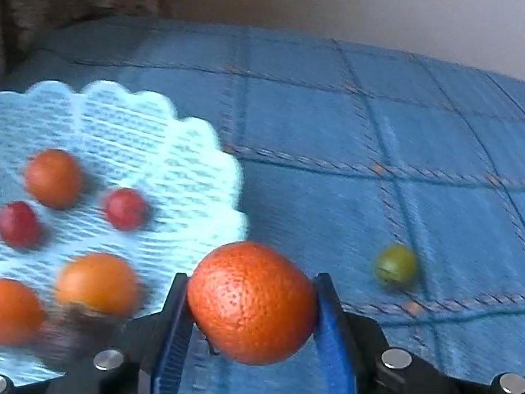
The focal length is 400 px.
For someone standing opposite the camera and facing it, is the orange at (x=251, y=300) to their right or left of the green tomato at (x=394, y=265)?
Right.

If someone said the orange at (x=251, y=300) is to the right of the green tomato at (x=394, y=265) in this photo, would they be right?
No.

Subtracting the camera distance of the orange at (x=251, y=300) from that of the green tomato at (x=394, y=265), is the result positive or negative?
Positive.

